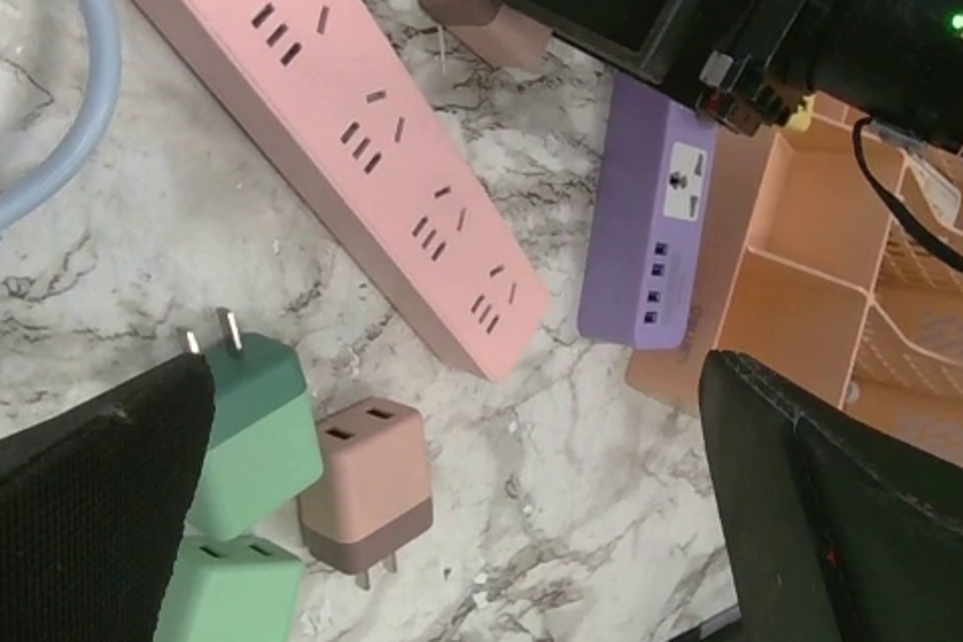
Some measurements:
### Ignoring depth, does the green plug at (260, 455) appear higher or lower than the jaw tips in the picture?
Lower

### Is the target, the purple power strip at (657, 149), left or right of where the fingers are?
Right

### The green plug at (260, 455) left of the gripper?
Yes

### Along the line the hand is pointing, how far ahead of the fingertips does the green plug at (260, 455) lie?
Approx. 34 millimetres

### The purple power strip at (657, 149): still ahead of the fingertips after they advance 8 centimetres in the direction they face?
Yes

